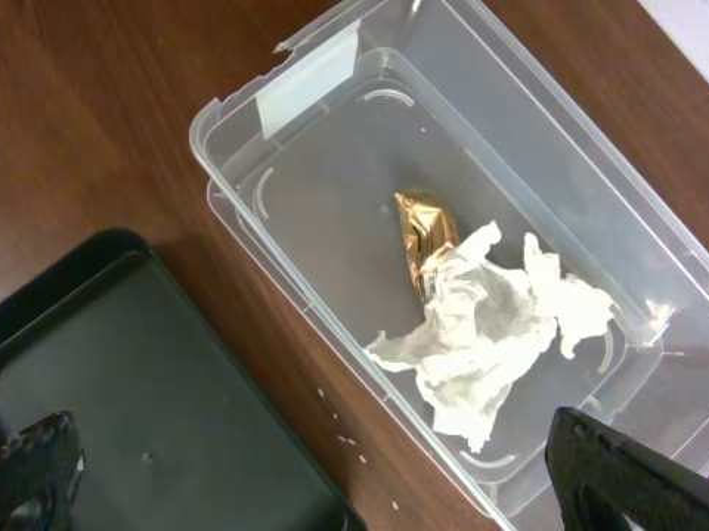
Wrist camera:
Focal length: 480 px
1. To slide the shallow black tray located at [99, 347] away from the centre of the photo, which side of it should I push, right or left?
right
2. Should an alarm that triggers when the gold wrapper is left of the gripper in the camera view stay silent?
yes
